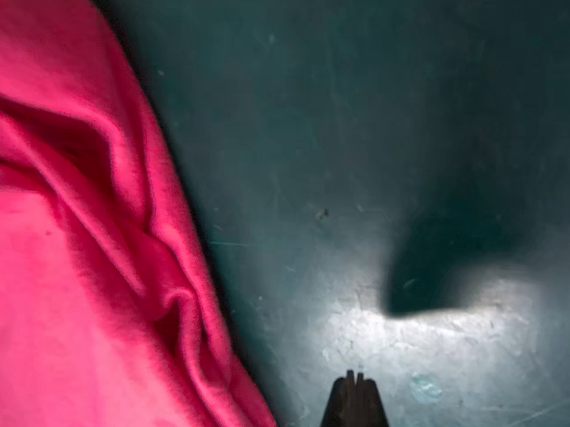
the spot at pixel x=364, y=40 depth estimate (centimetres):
8
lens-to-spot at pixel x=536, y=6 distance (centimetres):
6
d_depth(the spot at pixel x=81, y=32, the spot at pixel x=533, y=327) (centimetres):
3
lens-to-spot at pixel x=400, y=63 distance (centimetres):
8
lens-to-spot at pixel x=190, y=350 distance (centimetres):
13
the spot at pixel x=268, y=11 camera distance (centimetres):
9
